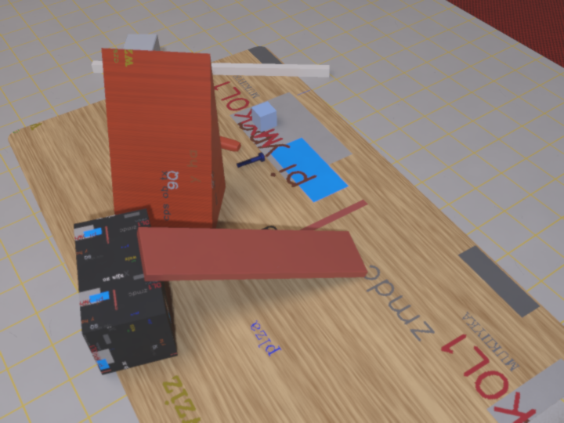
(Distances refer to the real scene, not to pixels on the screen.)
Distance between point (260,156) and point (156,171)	12.0 cm
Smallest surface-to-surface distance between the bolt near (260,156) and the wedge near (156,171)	2.4 cm
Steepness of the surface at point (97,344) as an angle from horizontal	90°
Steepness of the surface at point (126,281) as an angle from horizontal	0°
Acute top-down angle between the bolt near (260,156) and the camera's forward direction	64°
